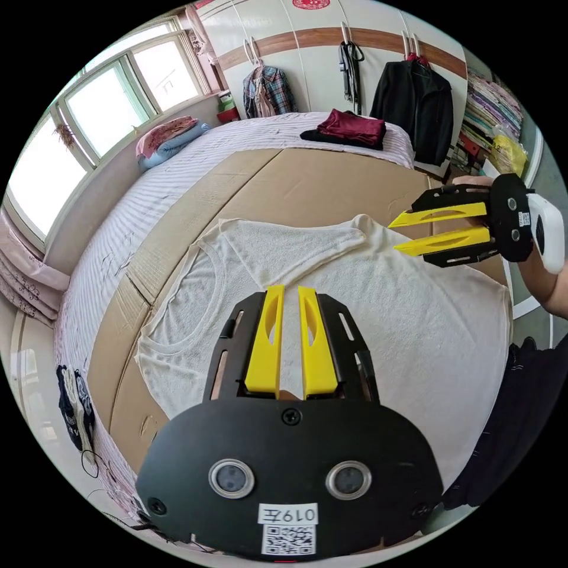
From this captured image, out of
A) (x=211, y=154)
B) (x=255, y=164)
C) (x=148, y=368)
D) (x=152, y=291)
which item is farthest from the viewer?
(x=211, y=154)

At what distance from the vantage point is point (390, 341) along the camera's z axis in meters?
0.288

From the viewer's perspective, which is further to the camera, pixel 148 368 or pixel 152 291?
pixel 152 291

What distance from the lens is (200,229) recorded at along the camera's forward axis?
0.543 m

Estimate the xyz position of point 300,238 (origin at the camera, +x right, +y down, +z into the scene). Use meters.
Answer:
(0.036, -0.133, 0.420)

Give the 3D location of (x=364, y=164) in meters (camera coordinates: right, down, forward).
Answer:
(0.329, -0.529, 0.540)

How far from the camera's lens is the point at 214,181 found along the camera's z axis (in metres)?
0.694

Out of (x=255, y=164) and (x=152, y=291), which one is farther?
(x=255, y=164)

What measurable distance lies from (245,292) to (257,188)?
44.5 cm

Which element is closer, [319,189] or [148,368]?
[148,368]

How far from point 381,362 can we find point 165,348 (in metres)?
0.532

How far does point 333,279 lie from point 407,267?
19.1 centimetres

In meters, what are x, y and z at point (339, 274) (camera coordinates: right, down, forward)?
(0.119, -0.033, 0.364)

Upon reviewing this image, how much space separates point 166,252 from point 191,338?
390 millimetres

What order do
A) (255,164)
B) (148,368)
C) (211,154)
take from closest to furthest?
(148,368), (255,164), (211,154)

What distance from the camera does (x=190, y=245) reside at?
0.523 meters

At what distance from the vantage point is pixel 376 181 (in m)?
0.481

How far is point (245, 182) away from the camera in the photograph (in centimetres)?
62.3

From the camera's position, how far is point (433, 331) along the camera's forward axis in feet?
0.887

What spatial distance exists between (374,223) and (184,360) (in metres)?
0.611

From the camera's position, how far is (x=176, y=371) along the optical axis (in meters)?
0.342

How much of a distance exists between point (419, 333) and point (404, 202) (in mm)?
421

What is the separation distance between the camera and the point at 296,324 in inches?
13.35
